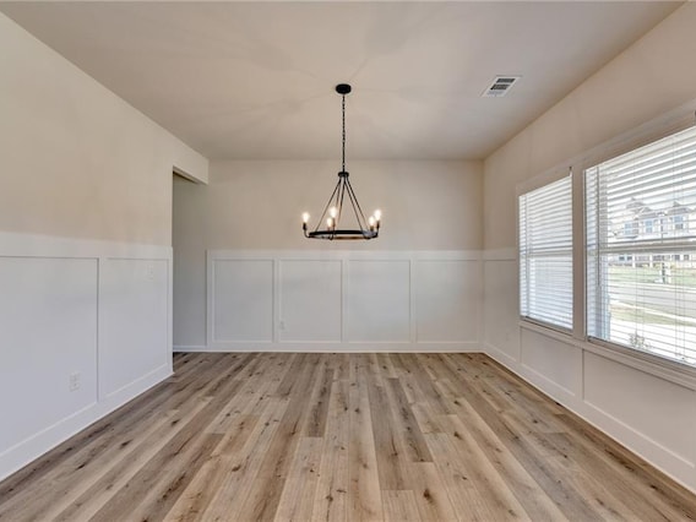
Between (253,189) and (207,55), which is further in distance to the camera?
(253,189)

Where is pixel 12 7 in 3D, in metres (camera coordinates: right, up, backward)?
(-1.98, 1.49, -2.09)

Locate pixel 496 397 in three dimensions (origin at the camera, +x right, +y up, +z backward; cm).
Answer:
(142, -130, -335)

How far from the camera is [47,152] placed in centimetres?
246

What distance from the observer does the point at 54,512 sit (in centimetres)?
184

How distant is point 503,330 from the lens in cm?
451

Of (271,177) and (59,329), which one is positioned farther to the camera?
(271,177)

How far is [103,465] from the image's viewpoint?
227cm

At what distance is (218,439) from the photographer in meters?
2.59

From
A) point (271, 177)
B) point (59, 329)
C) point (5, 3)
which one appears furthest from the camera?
point (271, 177)

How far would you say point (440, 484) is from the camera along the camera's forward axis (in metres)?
2.04

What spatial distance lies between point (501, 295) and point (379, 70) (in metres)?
3.20

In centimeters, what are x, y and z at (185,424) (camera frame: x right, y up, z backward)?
(-130, -131, -283)

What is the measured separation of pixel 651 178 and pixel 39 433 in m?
4.40

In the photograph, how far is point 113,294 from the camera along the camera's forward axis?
3133 millimetres

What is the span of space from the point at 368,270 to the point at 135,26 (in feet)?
12.2

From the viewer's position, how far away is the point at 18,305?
2.24m

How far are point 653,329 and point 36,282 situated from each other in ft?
13.5

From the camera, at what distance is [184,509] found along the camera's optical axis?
1.85 metres

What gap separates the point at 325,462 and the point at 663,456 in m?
2.09

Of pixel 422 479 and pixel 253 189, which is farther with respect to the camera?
pixel 253 189

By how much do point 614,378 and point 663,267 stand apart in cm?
90

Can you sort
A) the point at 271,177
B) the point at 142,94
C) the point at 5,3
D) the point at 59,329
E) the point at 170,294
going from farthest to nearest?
1. the point at 271,177
2. the point at 170,294
3. the point at 142,94
4. the point at 59,329
5. the point at 5,3
